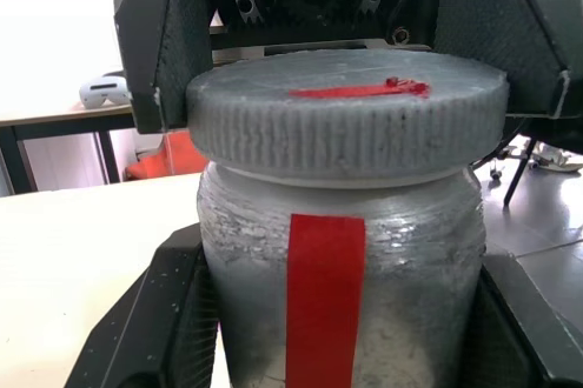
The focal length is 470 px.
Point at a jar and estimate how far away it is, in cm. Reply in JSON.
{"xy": [336, 358], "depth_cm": 6.6}
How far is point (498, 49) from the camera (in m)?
0.075
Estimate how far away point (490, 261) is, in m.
0.075
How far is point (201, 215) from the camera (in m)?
0.073
